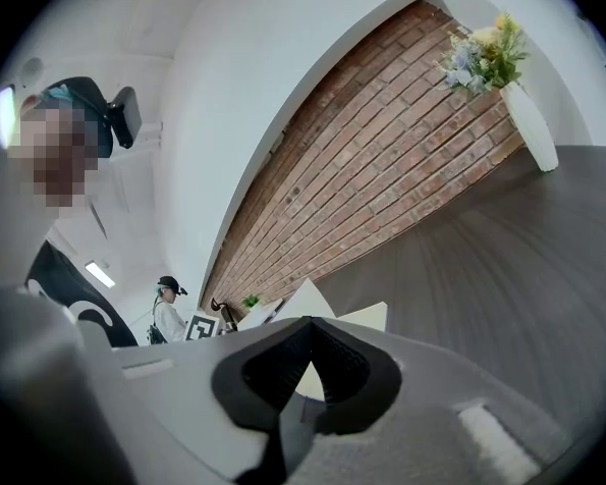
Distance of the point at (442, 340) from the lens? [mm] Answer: 139mm.
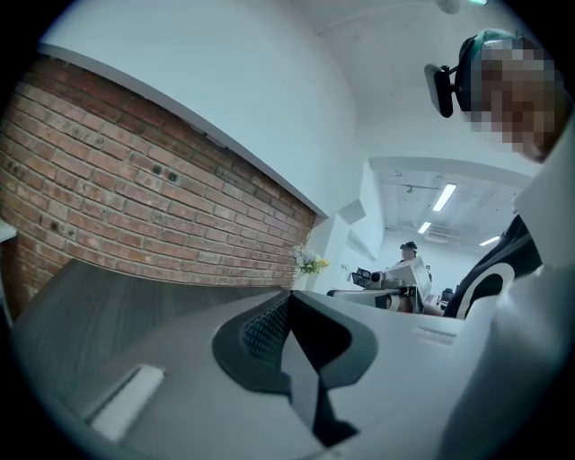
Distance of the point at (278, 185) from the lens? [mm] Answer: 847mm.
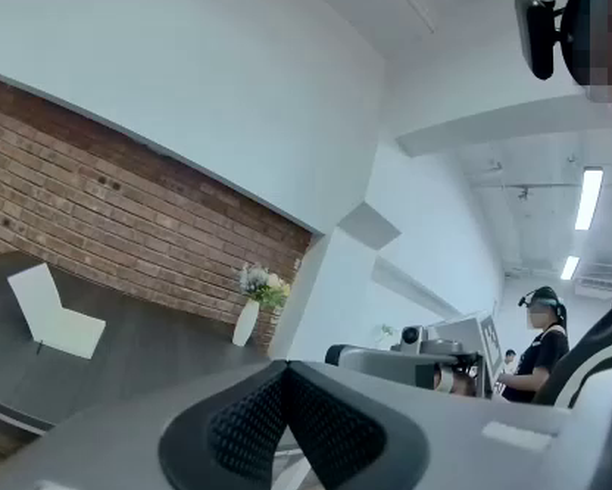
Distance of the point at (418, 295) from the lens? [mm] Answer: 2156mm.
